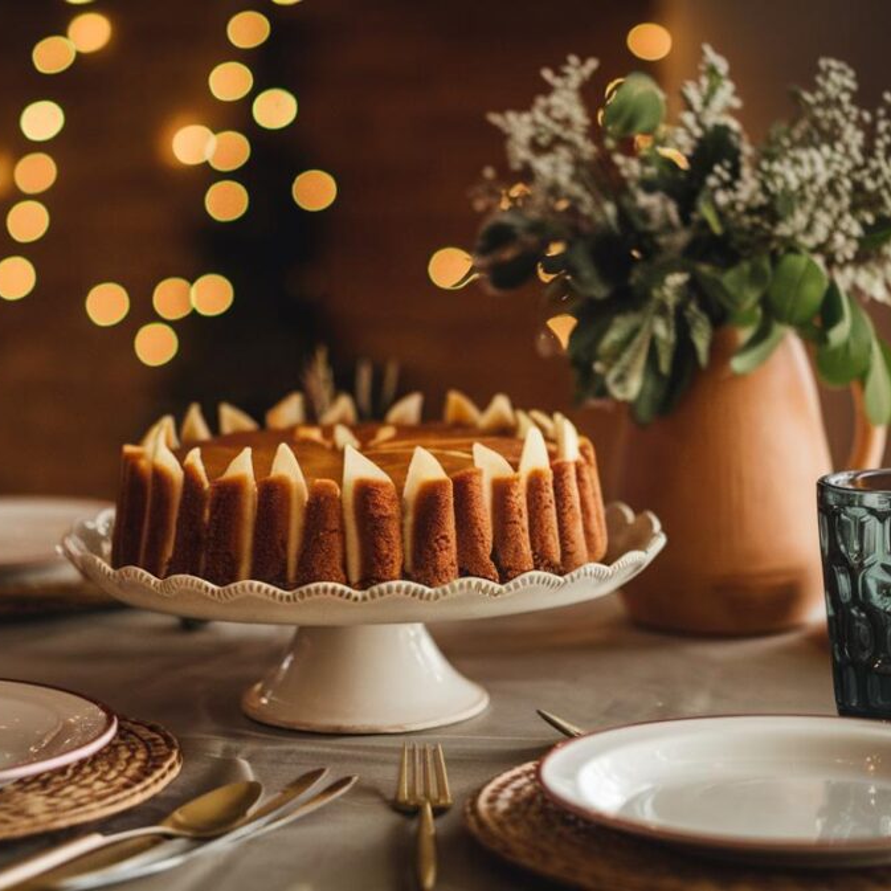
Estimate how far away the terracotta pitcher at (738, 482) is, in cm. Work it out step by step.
Opposite edges: (724, 327), (724, 637)
True size: about 30.4 cm
Apparent size = 637 - 327 = 310 px
Focal length: about 1500 px
Depth = focal length * true size / apparent size = 1500 * 30.4 / 310 = 147.1 cm
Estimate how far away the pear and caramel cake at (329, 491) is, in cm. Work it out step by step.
Opposite edges: (119, 497), (602, 487)
True size: about 37.9 cm
Apparent size = sqrt((602 - 119)^2 + (497 - 487)^2) = 483 px
Depth = focal length * true size / apparent size = 1500 * 37.9 / 483 = 117.7 cm
